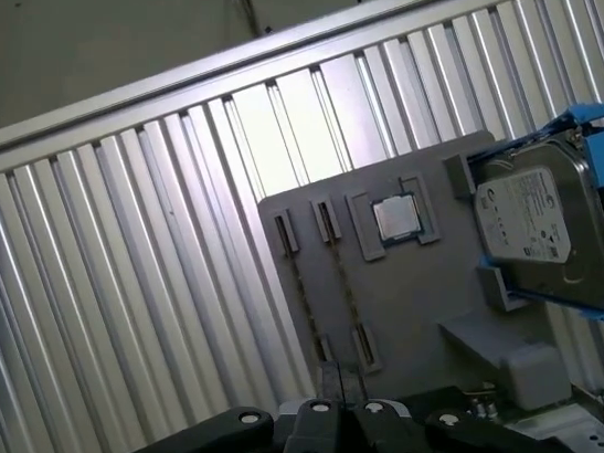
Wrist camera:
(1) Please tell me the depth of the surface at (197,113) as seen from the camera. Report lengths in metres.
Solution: 0.374 m.
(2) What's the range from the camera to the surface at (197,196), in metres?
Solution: It's roughly 0.373 m from the lens.
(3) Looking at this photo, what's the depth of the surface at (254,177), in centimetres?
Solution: Roughly 37.2 cm.
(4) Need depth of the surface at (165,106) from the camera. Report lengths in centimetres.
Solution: It's about 37.3 cm away.
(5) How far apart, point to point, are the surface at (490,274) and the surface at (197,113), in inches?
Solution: 10.8 in or so.
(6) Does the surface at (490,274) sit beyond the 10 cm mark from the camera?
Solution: Yes
